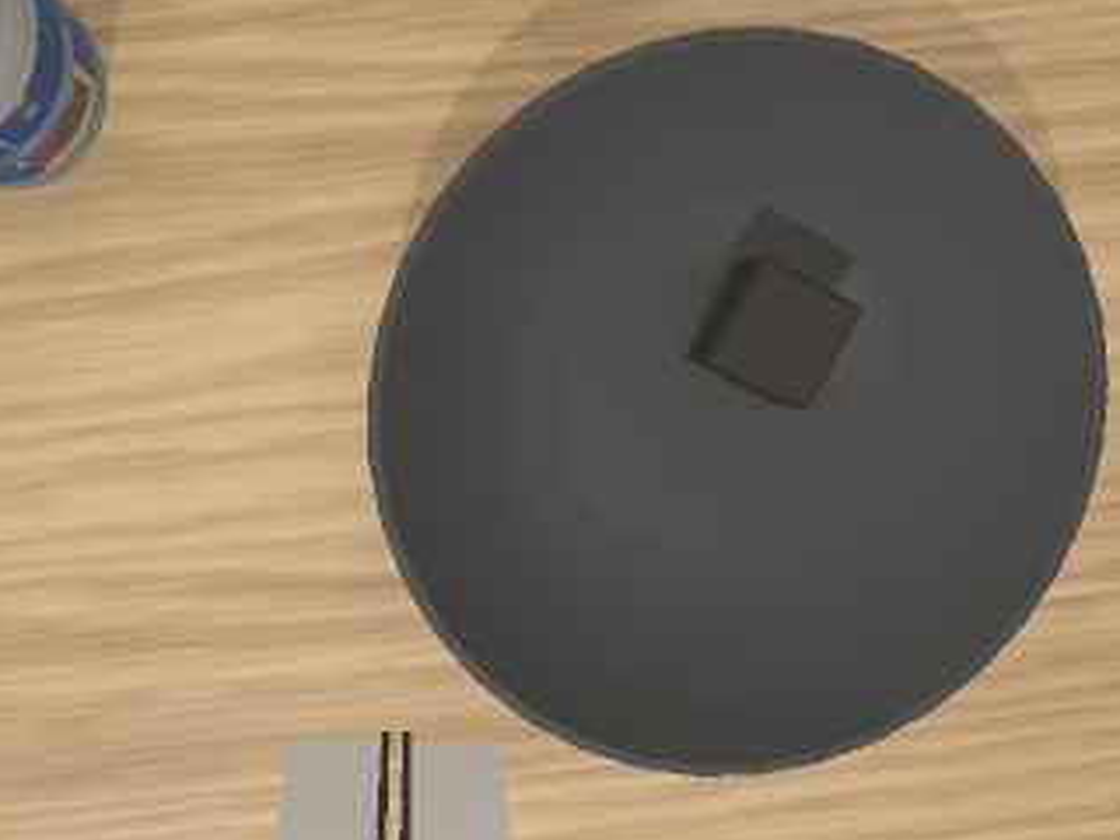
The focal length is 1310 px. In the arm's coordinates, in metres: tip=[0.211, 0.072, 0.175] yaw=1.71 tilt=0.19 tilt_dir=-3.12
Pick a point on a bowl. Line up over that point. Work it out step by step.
Bowl: pixel (691, 491)
Going straight down, the gripper lands at: (383, 496)
Error right in the picture ≈ 0.085 m
Error up in the picture ≈ -0.002 m
Picture right, in the arm's axes = (cos(yaw), sin(yaw)) = (cos(1.71), sin(1.71)) = (-0.139, 0.990)
Picture up, in the arm's axes = (-sin(yaw), cos(yaw)) = (-0.990, -0.139)
Move = error right × picture right + error up × picture up = 0.085 × (-0.139, 0.990) + (-0.002) × (-0.990, -0.139) = (-0.010, 0.084) m
Goal = tip + move = (0.211, 0.072) + (-0.010, 0.084) = (0.201, 0.156) m
Distance to move = √((-0.010)² + 0.084²) = 0.085 m
Lined up before moving (within 0.02 m)? 0.085 ≥ 0.02, so no
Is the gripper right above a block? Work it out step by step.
Block: pixel (775, 334)
Going straight down, the gripper lands at: (383, 496)
Error right in the picture ≈ 0.096 m
Error up in the picture ≈ 0.041 m
Picture right, in the arm's axes = (cos(yaw), sin(yaw)) = (cos(1.71), sin(1.71)) = (-0.139, 0.990)
Picture up, in the arm's axes = (-sin(yaw), cos(yaw)) = (-0.990, -0.139)
Move = error right × picture right + error up × picture up = 0.096 × (-0.139, 0.990) + 0.041 × (-0.990, -0.139) = (-0.054, 0.089) m
Goal = tip + move = (0.211, 0.072) + (-0.054, 0.089) = (0.157, 0.161) m
Distance to move = √((-0.054)² + 0.089²) = 0.104 m
Lined up (within 0.02 m)? 0.104 ≥ 0.02, so no
